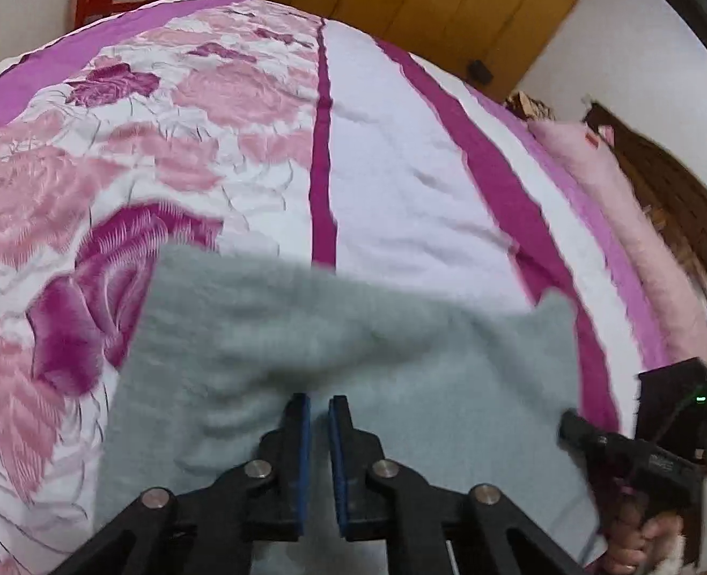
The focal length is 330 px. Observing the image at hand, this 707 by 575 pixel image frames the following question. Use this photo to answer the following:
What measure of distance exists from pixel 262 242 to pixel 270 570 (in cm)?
15.5

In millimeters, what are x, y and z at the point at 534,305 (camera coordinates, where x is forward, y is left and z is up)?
(283, -176, -13)

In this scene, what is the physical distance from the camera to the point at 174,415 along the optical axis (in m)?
0.099

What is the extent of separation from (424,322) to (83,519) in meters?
0.182

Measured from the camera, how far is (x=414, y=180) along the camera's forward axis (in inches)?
11.68

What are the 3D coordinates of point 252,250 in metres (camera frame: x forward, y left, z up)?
(0.162, 0.051, 0.019)

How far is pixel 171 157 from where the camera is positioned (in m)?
0.177

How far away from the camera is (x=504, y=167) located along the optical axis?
52.4cm

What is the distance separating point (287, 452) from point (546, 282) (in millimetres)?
350

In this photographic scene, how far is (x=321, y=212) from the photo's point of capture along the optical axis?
0.207 m

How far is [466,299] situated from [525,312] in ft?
0.165

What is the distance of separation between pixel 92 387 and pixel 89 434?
0.062 ft

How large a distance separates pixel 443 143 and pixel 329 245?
1.047 feet

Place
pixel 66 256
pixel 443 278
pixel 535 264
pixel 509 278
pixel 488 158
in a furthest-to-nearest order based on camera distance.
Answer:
pixel 488 158 → pixel 535 264 → pixel 509 278 → pixel 443 278 → pixel 66 256

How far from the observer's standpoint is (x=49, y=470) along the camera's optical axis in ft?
0.215

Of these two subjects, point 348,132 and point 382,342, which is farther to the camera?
point 348,132

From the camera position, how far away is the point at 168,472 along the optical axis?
0.089 metres

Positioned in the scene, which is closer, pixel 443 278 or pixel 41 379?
pixel 41 379

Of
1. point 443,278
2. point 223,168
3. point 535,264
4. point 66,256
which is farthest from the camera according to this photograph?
point 535,264

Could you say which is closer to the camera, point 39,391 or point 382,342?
point 39,391

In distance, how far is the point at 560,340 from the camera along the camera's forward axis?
22.4 centimetres

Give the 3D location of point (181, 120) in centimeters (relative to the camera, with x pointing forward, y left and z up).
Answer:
(20.4, 12.6, 13.3)

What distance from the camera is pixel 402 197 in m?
0.268
